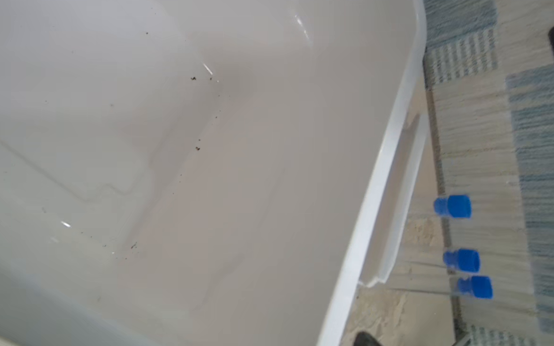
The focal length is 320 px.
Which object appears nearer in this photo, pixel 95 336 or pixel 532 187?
pixel 95 336

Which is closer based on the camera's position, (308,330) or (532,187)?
(308,330)

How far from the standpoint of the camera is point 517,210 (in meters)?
0.62

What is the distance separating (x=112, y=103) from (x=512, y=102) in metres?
0.65

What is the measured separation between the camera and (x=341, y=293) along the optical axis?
0.13 meters

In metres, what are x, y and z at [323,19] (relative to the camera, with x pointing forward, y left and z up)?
(0.233, -0.030, 0.102)

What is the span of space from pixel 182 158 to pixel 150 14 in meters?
0.12

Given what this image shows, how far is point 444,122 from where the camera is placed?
688 mm

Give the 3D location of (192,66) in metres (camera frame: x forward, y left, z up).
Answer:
(0.289, 0.081, 0.094)

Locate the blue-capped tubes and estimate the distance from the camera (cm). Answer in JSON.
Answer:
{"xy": [460, 259], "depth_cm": 26.4}

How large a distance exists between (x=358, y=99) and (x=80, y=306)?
175 mm

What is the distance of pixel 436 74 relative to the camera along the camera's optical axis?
69.3cm

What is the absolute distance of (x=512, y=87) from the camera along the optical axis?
615 millimetres

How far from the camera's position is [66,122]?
0.21 meters

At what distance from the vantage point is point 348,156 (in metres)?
0.18

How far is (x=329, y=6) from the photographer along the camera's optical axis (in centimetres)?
22.6

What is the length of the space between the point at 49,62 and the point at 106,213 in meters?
0.11

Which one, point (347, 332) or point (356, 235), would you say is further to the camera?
point (347, 332)
